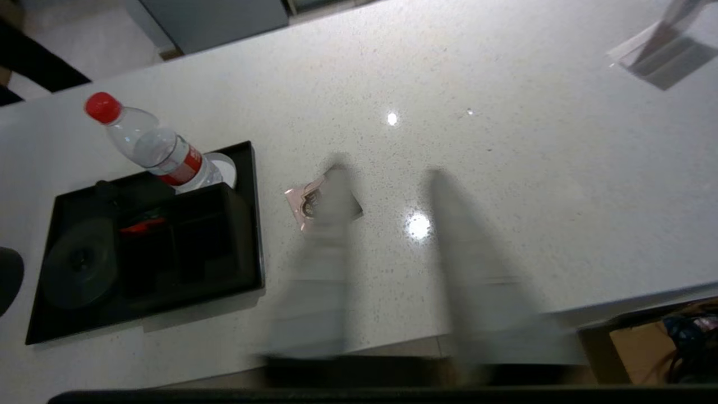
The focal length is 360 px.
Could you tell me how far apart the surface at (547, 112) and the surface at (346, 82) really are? 12.2 inches
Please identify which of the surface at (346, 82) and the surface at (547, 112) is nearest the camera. The surface at (547, 112)
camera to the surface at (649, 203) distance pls 16.3 inches
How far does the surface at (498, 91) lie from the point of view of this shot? 20.5 inches
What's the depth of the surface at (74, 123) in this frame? 26.4 inches
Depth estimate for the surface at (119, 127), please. 16.1 inches
